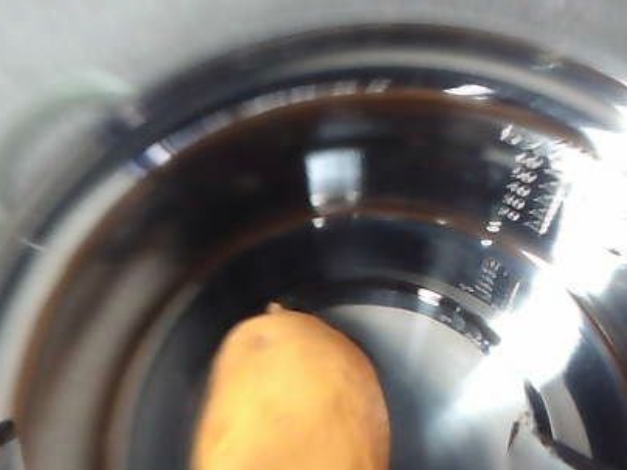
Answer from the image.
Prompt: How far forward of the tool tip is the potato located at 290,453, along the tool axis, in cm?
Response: In the gripper's forward direction, the gap from the tips to the potato located at 290,453 measures 5.0 centimeters.

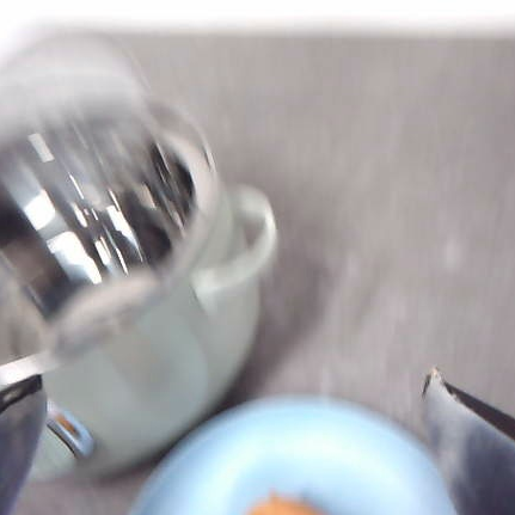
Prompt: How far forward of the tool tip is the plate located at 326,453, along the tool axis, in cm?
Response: In the gripper's forward direction, the gap from the tips to the plate located at 326,453 measures 15.9 centimeters.

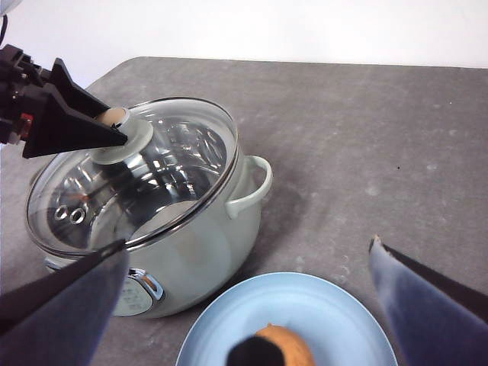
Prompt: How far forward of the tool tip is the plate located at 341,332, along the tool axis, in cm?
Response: In the gripper's forward direction, the gap from the tips to the plate located at 341,332 measures 14.5 centimeters.

